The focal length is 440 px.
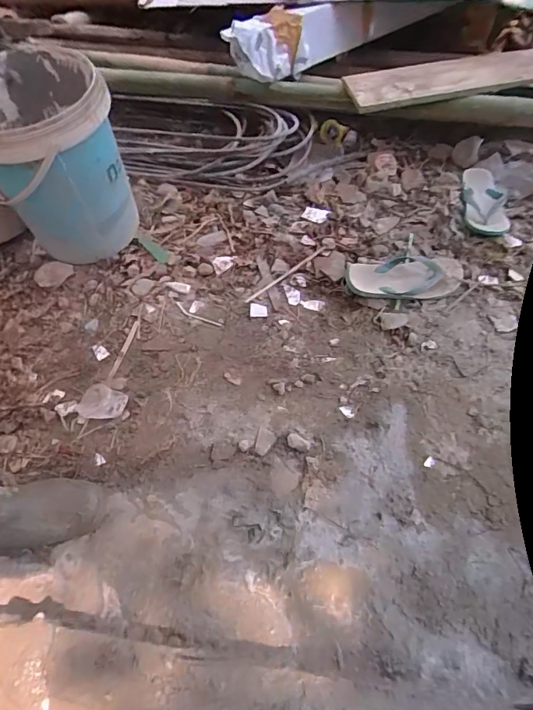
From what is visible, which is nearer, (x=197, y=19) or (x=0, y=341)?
(x=0, y=341)

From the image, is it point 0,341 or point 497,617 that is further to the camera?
point 0,341

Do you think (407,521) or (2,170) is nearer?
(407,521)

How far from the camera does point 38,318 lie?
1.025 meters

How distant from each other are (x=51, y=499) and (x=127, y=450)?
0.150 meters

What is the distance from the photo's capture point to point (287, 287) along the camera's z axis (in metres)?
1.053

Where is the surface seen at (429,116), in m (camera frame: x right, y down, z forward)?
(0.469, -0.686, 1.275)

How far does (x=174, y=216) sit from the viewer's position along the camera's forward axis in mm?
1204

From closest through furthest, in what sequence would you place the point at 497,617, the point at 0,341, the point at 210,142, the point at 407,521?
the point at 497,617 → the point at 407,521 → the point at 0,341 → the point at 210,142

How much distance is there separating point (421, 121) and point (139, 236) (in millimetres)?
885

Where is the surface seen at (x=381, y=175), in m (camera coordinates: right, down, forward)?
(0.329, -0.513, 1.268)

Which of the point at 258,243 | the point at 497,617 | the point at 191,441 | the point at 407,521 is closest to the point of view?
the point at 497,617

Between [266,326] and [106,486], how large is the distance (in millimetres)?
460

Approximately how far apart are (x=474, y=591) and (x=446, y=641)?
0.278ft

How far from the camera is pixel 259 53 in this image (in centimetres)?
126.3

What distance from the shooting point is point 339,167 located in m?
1.290

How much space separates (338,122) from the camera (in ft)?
4.487

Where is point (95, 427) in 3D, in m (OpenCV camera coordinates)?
(-0.329, 0.140, 0.855)

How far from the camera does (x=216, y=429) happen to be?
85.2 cm

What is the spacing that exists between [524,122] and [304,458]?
1172 mm

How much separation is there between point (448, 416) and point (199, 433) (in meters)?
0.479

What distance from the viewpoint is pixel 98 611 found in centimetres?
65.6

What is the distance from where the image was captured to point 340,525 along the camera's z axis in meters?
0.729
